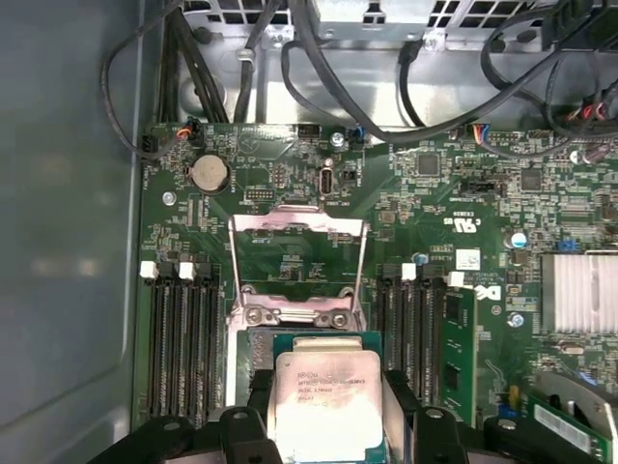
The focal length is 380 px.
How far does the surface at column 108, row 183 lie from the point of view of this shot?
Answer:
0.188 m
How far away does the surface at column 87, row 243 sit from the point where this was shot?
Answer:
0.172 m
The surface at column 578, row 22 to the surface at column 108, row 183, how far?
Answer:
0.219 m
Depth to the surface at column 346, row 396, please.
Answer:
0.155 m
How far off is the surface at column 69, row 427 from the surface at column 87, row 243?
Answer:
0.079 m
